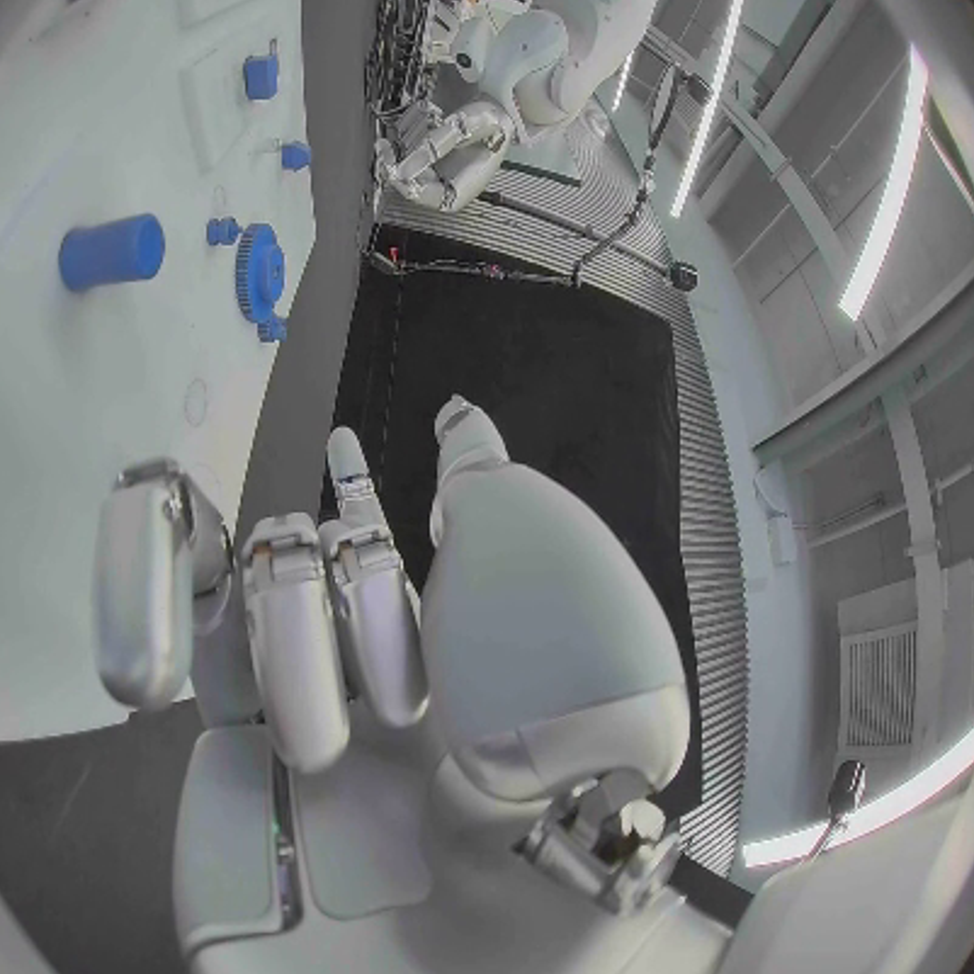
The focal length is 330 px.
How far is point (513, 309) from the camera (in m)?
1.29
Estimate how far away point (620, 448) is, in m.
1.33
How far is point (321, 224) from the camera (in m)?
0.37
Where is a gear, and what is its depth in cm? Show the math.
Pixel: (258, 270)
Endpoints: (259, 224), (259, 324)
Size in pixels = 324 - 224 = 100 px
Actual size ≈ 6.2 cm
Distance = focal length * actual size / size in pixels = 330 * 6.2 / 100 = 20.5 cm
